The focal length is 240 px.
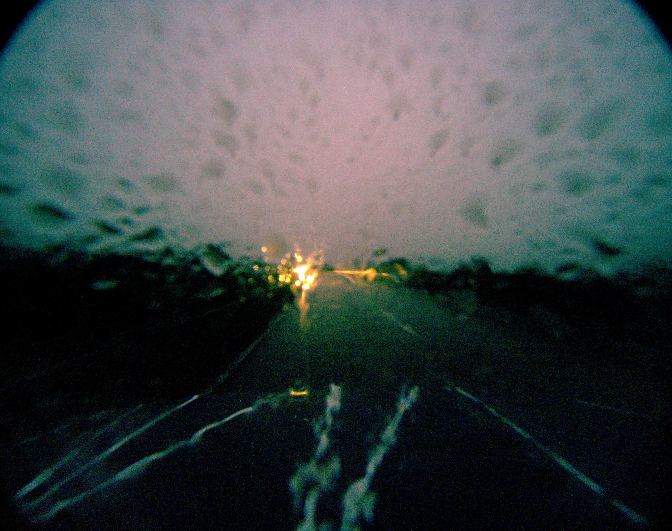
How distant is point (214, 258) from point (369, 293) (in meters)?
48.5

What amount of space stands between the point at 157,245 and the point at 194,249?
422 inches

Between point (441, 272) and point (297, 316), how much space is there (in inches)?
3097

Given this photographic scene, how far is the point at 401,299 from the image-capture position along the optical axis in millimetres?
11072

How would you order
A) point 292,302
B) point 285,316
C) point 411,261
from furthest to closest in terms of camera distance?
1. point 411,261
2. point 292,302
3. point 285,316

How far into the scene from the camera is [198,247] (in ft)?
163

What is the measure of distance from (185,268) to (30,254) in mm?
21753

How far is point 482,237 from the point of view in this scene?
8.21 feet

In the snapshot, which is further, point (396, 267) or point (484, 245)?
point (396, 267)

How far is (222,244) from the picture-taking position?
173 feet

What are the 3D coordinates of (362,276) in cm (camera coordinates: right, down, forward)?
(333, 116, 3167)

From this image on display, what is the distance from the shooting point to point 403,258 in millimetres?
68434

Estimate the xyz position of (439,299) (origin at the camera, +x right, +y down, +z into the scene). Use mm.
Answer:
(4570, 1395, 10576)

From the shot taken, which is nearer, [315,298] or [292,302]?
[292,302]

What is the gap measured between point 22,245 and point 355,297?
4186cm

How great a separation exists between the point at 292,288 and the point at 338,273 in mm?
29870

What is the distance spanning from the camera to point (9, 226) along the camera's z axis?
91.7 feet

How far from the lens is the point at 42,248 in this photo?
53629mm

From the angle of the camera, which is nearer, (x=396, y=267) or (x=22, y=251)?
(x=22, y=251)

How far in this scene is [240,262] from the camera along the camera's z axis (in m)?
58.3

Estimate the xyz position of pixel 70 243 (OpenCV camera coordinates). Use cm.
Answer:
(-3813, -359, 3373)

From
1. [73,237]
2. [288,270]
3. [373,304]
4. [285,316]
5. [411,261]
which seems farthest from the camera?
[411,261]

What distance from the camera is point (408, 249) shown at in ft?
9.57
